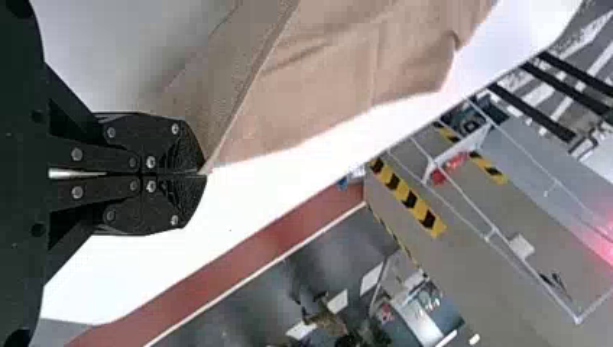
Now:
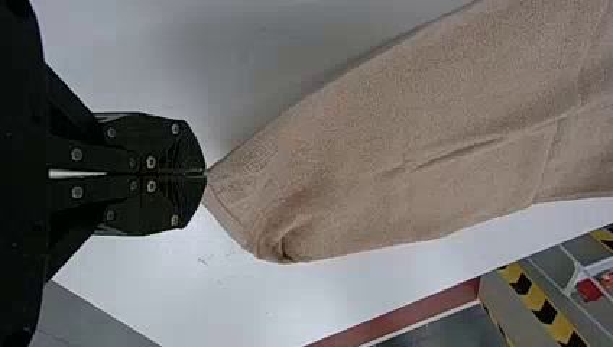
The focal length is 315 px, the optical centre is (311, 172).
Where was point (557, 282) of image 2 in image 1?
[416, 175]
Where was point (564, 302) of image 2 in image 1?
[421, 189]
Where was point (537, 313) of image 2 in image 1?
[404, 202]
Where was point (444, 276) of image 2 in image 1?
[311, 184]
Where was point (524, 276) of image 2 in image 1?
[394, 176]
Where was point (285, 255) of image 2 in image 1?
hidden
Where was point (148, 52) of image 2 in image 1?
out of view
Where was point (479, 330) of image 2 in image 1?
[367, 226]
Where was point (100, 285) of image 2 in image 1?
out of view
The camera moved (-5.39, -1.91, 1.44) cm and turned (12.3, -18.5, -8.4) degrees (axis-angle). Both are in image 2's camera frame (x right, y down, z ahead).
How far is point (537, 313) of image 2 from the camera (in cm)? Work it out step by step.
Match in image 1: (404, 202)
Lens distortion: small
Without the rotation = (404, 202) rotated by (-12.3, 18.5, 8.4) degrees = (528, 310)
Shift in x = 528 - 537 = -9 px, too small to triangulate
Depth by eye ≈ 187.4 cm
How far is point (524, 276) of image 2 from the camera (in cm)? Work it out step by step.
Match in image 1: (394, 176)
Lens distortion: small
Without the rotation = (394, 176) rotated by (-12.3, 18.5, 8.4) degrees = (515, 275)
Shift in x = 515 - 524 = -9 px, too small to triangulate
Depth by eye ≈ 200.2 cm
